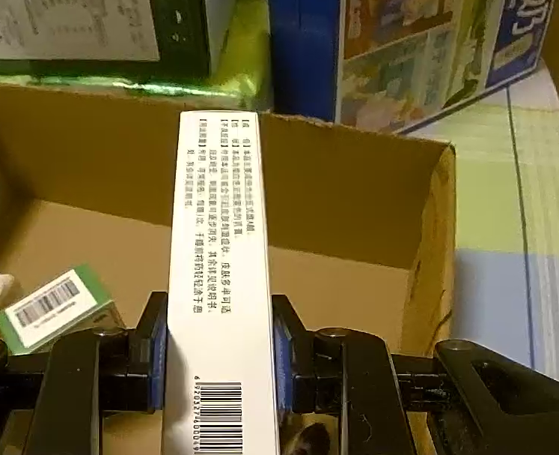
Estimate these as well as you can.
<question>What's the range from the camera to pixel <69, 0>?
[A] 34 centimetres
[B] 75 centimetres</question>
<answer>[A] 34 centimetres</answer>
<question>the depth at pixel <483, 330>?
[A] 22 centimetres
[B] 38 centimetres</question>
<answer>[B] 38 centimetres</answer>
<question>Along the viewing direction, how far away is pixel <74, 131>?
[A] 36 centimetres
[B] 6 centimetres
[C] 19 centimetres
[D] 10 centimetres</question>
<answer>[A] 36 centimetres</answer>
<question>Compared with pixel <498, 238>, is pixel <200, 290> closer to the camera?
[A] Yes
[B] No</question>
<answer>[A] Yes</answer>
